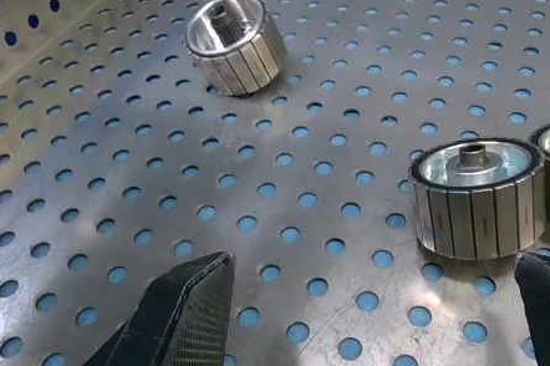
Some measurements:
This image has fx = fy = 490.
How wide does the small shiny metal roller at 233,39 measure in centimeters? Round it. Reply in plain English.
I'd put it at 4 cm.
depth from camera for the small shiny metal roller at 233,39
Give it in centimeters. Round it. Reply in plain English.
It's 21 cm away.
